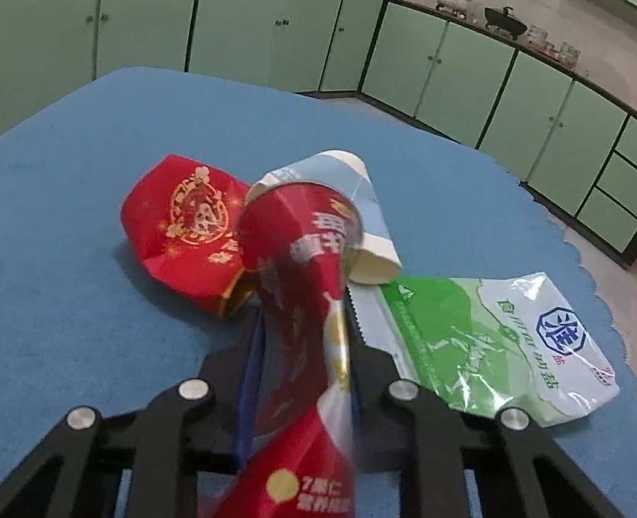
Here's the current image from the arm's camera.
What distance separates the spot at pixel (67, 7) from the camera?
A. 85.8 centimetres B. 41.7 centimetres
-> A
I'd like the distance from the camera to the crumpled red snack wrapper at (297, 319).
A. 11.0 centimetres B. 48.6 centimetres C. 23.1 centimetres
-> A
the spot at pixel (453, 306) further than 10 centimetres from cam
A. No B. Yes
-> B
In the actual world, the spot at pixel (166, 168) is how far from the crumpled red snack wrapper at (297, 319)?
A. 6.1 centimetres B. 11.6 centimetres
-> B
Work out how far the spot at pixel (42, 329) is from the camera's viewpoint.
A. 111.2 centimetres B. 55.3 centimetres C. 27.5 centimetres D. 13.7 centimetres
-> D
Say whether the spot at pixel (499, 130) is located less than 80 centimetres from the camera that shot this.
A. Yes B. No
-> B
